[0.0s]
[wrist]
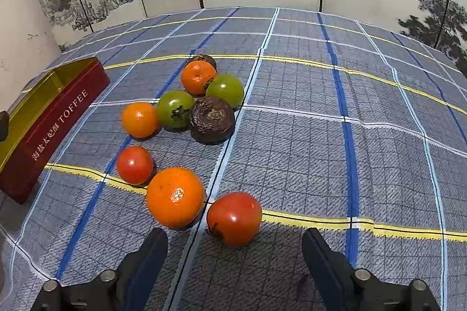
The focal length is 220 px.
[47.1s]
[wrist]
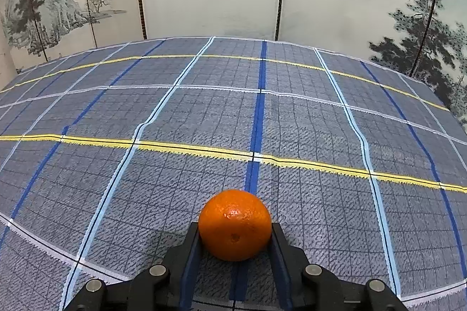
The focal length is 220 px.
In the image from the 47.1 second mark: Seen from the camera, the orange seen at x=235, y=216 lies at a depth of 9.9 centimeters.
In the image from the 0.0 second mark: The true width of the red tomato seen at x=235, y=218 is 3.1 centimeters.
